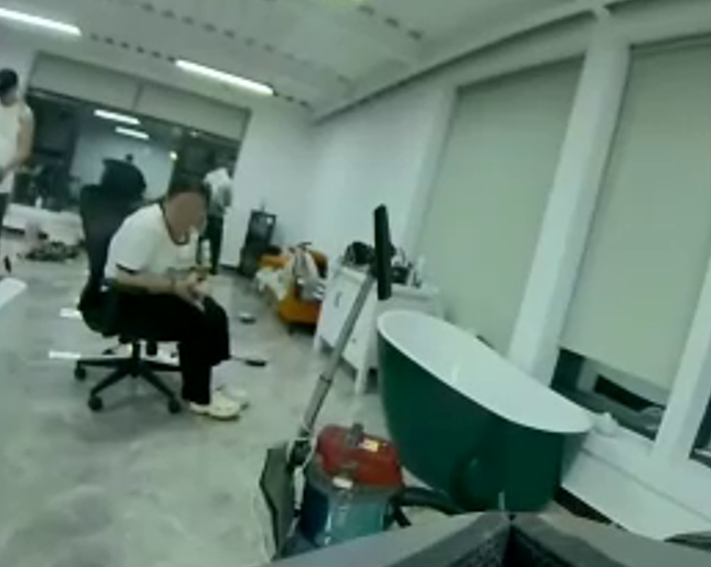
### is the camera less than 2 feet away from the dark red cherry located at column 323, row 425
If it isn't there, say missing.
missing

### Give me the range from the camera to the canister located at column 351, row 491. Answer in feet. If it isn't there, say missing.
3.8 feet

